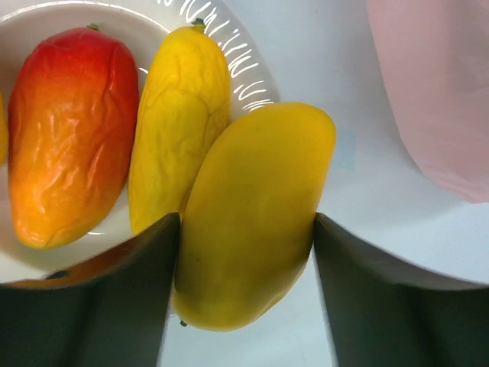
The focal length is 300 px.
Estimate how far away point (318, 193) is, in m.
0.140
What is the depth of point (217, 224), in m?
0.122
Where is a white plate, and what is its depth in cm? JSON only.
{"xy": [140, 23], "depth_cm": 16.5}
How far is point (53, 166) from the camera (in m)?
0.137
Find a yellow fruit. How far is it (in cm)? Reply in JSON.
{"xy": [247, 225], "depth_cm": 12.0}
